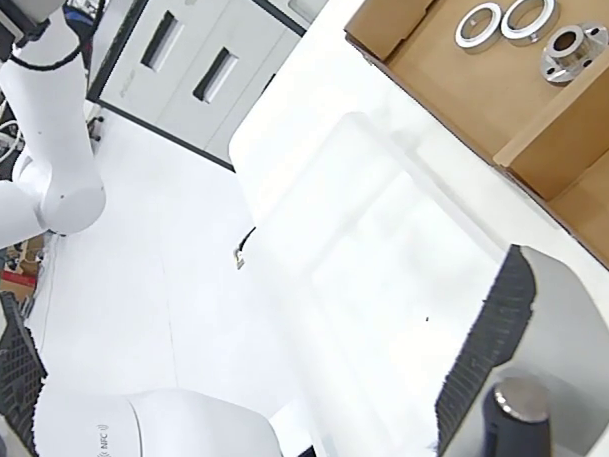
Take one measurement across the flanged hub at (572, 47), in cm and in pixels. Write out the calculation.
Real size ≈ 5.6 cm
Edges: (544, 76), (596, 24)
Apparent size = √((596 - 544)² + (76 - 24)²) = 74 px
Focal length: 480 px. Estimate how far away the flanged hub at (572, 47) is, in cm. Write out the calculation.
Distance from the camera = focal length × real size / apparent size = 480 × 5.6 / 74 = 36.3 cm
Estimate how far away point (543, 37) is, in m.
0.42
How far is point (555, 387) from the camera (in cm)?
7.5
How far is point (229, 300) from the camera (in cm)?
215.8
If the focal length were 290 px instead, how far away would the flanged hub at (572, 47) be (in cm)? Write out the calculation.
Distance from the camera = focal length × real size / apparent size = 290 × 5.6 / 74 = 21.9 cm
